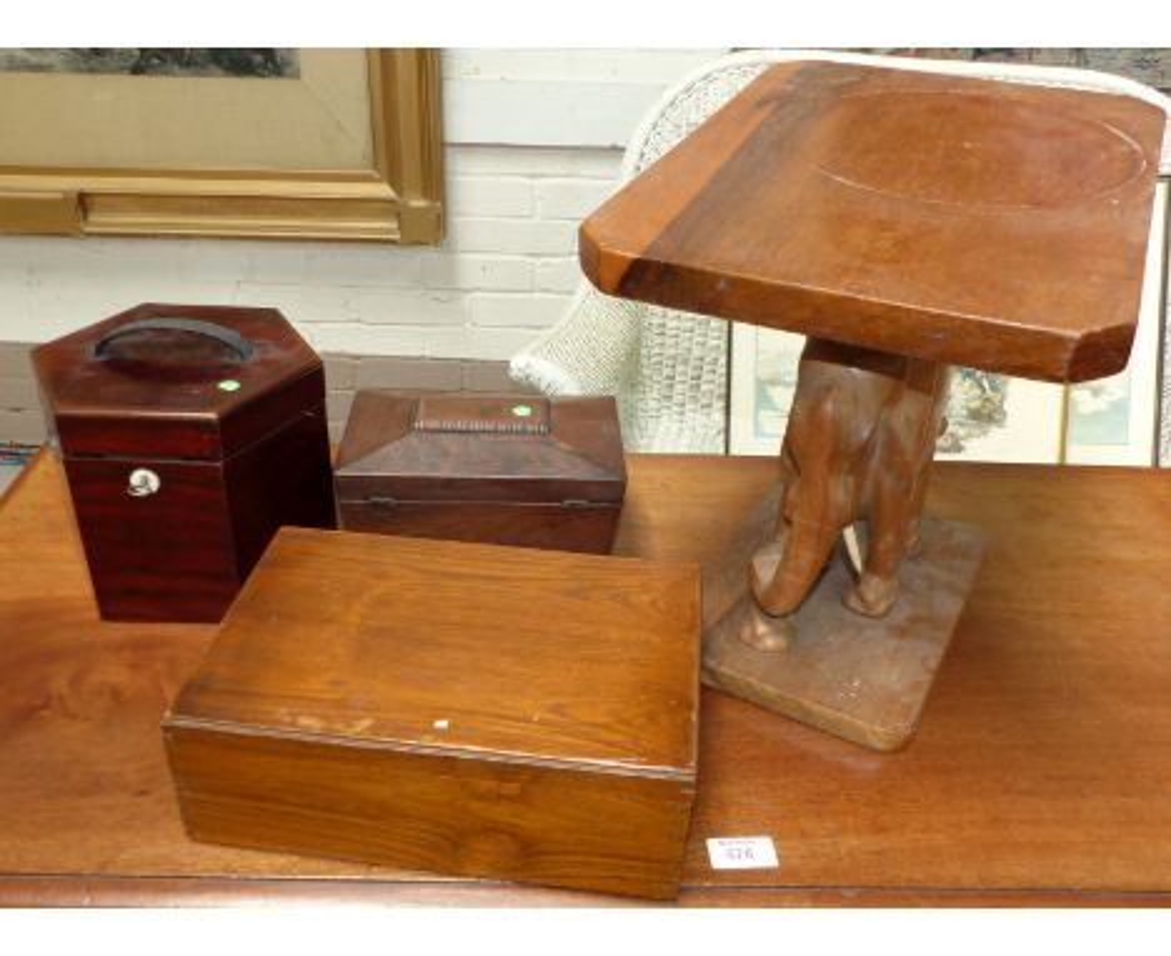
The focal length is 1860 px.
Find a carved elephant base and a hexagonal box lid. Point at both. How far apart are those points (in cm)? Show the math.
Carved elephant base: pixel (809, 574), depth ~ 137.4 cm
Hexagonal box lid: pixel (176, 381), depth ~ 141.2 cm
Gap in the image plane ~ 49.7 cm
Depth gap = 141.2 - 137.4 = 3.8 cm
Straight-line distance = sqrt(gap in the image plane**2 + depth gap**2) = sqrt(49.7**2 + 3.8**2) = 49.8 cm
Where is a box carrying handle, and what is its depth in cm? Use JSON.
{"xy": [178, 326], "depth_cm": 144.9}
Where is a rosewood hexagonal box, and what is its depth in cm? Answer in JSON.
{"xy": [186, 451], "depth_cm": 138.4}
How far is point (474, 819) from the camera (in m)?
1.24
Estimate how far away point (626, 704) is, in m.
1.25
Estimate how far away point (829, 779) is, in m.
1.34
